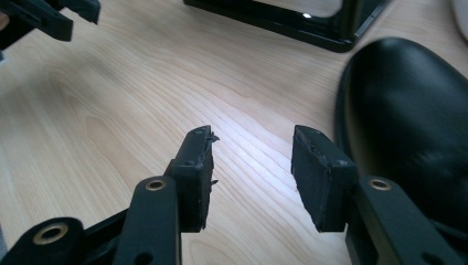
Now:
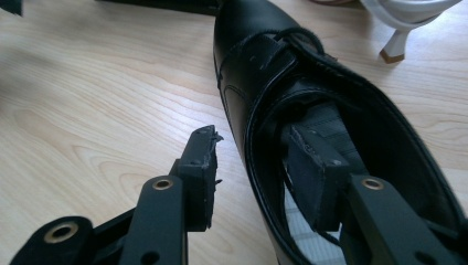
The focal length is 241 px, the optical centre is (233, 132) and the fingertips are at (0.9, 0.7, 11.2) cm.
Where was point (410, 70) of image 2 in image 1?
out of view
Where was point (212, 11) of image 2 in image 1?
[326, 43]
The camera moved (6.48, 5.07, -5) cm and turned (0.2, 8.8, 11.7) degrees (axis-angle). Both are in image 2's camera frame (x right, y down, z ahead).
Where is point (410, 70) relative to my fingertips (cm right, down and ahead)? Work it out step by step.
Same point in image 1: out of view, so can't triangulate
Depth by eye ≈ 21.2 cm
Right of the camera = (x - centre x) * depth / focal length = (410 - 233) * 21.2 / 241 = 15.6 cm
Down from the camera = (y - centre y) * depth / focal length = (70 - 132) * 21.2 / 241 = -5.5 cm
Offset = (right, down, depth) - fingertips = (15.6, -5.5, 21.2) - (0.9, 0.7, 11.2) = (14.7, -6.2, 10.0) cm
If I closed now, would that point be between the fingertips? no
